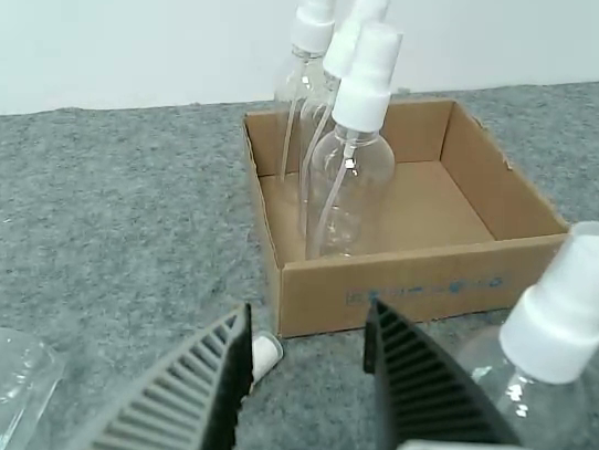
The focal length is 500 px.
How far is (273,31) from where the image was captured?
0.440 m

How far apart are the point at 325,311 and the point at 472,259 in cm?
7.8

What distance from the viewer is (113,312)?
0.933 ft

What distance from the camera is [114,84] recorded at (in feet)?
1.474

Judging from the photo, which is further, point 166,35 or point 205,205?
point 166,35

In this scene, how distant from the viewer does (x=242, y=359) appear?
11.3 centimetres

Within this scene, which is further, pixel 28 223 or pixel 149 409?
pixel 28 223

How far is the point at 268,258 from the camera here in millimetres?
278

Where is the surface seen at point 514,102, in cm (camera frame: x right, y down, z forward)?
(20.9, -11.9, 48.6)

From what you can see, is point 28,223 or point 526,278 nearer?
point 526,278

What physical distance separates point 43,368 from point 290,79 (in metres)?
0.211

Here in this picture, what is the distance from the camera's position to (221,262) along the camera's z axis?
0.315m

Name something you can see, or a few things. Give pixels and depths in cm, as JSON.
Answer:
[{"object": "cardboard box", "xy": [419, 284], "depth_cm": 25.3}]

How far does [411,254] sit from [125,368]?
15.6cm

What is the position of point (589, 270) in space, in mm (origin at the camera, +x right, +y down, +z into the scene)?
(70, 11, 119)

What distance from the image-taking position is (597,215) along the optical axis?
1.167ft

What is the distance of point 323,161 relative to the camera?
240 millimetres

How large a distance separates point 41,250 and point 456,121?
0.300 m
